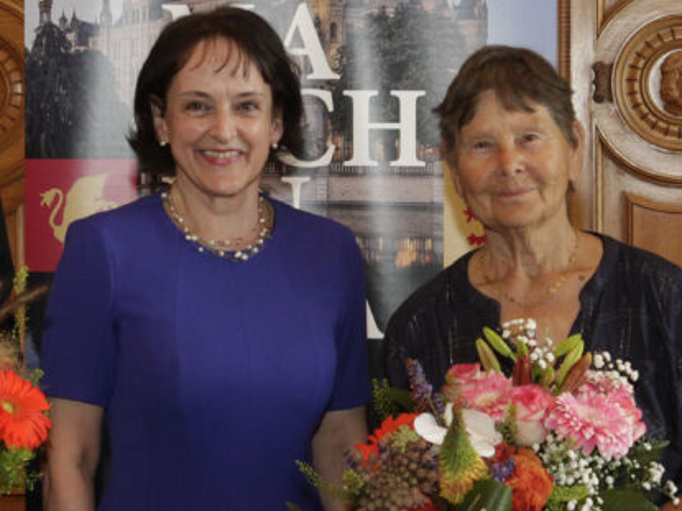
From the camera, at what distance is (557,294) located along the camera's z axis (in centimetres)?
222

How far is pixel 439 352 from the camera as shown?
2.24m

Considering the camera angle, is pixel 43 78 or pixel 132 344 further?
pixel 43 78

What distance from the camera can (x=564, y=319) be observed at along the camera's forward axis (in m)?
2.20

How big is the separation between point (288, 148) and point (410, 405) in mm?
667

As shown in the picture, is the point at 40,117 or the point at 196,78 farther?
the point at 40,117

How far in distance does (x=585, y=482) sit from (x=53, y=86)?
1.94 metres

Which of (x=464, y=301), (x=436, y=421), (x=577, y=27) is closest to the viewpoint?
(x=436, y=421)

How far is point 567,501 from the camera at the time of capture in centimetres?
182

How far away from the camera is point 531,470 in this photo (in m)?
1.77

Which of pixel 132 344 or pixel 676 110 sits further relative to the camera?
pixel 676 110

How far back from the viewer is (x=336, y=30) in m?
3.34

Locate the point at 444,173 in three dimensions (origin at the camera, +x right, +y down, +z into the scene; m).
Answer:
(0.26, -0.21, 3.38)

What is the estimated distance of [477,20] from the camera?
3.36 metres

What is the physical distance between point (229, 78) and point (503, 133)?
1.66ft

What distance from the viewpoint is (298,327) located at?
2363mm

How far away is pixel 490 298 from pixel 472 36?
128 cm

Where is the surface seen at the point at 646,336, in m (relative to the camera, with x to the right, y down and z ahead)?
(0.50, 0.13, 2.18)

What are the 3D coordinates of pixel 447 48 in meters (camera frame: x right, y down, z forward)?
(0.27, -0.52, 3.35)

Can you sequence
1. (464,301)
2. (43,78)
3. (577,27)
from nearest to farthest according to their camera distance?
(464,301), (43,78), (577,27)

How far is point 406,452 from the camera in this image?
1.82 metres

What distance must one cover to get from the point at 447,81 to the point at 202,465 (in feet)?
4.68

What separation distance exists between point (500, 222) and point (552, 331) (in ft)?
0.65
